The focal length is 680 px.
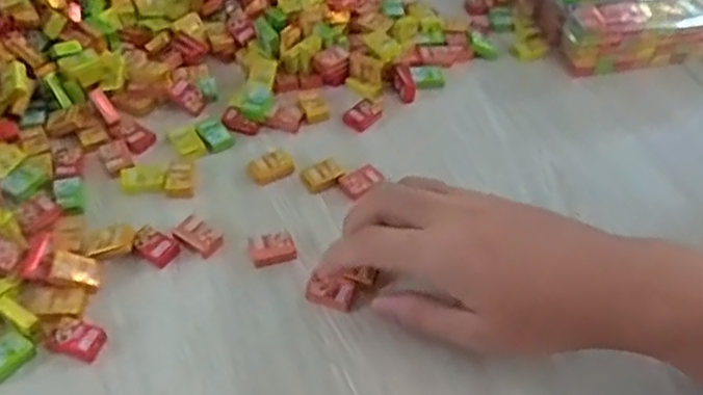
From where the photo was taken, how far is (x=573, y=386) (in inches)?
13.89

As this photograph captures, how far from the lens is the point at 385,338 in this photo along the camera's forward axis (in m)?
0.366

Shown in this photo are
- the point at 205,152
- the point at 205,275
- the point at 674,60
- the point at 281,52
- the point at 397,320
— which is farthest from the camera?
the point at 674,60

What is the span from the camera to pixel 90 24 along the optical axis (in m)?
0.495

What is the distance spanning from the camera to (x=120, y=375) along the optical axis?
0.347 m

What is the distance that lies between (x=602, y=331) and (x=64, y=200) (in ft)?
1.013

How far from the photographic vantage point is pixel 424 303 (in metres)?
0.343

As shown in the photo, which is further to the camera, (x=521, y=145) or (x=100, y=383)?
(x=521, y=145)

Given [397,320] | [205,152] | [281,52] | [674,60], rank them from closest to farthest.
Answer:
[397,320] → [205,152] → [281,52] → [674,60]

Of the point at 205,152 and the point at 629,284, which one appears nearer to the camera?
the point at 629,284

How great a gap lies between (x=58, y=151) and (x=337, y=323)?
21.7 cm

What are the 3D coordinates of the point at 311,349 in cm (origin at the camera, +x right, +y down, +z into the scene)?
(-2.1, 8.1, 36.2)

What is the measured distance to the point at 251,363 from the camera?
13.92 inches

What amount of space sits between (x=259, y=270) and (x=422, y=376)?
0.111 m

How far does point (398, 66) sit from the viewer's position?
51.2 centimetres

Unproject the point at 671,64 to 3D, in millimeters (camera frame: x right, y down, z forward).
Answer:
(269, -112, 574)

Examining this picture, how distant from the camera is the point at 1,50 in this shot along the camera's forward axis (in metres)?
0.459

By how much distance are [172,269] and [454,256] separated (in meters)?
0.167

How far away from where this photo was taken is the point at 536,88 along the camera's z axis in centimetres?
53.9

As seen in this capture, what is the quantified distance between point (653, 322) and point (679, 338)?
1.4 cm

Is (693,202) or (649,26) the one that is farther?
(649,26)

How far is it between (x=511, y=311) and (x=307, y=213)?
152 mm

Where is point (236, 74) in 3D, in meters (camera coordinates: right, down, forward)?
(-0.090, -0.097, 0.535)
